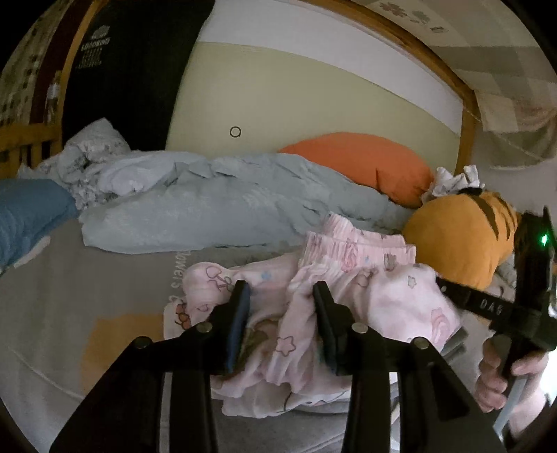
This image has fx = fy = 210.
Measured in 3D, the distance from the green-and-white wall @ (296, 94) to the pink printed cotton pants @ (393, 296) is 0.736 meters.
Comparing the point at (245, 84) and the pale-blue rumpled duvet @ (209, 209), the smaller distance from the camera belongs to the pale-blue rumpled duvet @ (209, 209).
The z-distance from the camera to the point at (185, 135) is 0.610 meters.
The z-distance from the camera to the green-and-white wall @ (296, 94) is 0.627 meters.
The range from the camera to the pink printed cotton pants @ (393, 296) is 0.094 meters.
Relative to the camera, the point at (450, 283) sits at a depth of 0.139 meters.
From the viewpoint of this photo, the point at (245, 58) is 0.533 meters away.
